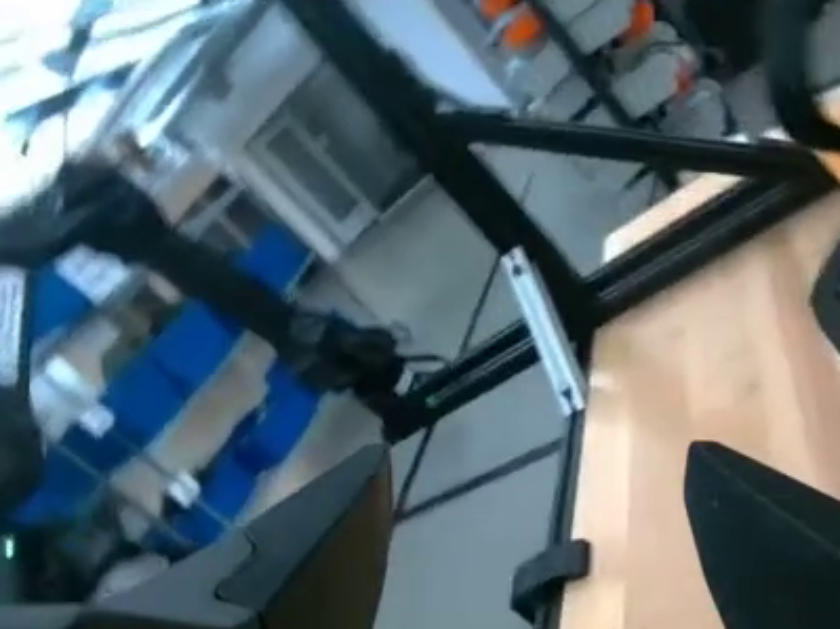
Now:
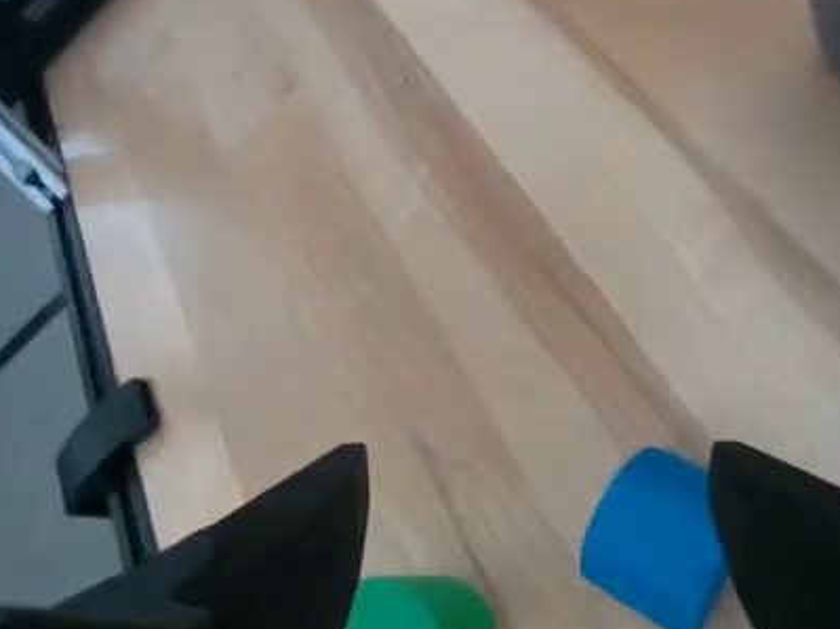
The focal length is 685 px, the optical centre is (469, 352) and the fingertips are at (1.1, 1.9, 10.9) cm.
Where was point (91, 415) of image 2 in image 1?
[547, 551]
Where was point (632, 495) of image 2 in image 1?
out of view
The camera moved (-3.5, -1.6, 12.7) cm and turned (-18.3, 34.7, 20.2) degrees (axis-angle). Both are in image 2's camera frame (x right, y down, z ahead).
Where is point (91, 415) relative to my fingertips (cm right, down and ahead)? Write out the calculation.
In image 1: (547, 551)
Lens distortion: too large to triangulate
Depth by eye: about 27.4 cm
Right of the camera: about -15.3 cm
Down from the camera: about 2.5 cm
Offset = (right, down, depth) - fingertips = (-15.3, 2.5, 27.4) - (1.1, 1.9, 10.9) = (-16.4, 0.6, 16.5) cm
Between the fingers? no
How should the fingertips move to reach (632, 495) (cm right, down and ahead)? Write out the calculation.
In image 1: out of view, so can't triangulate
Depth by eye: about 15.5 cm
Right of the camera = (x - centre x) * depth / focal length = (632 - 469) * 15.5 / 685 = 3.7 cm
Down from the camera = (y - centre y) * depth / focal length = (495 - 352) * 15.5 / 685 = 3.2 cm
Offset = (right, down, depth) - fingertips = (3.7, 3.2, 15.5) - (1.1, 1.9, 10.9) = (2.6, 1.3, 4.6) cm
Between the fingers? no
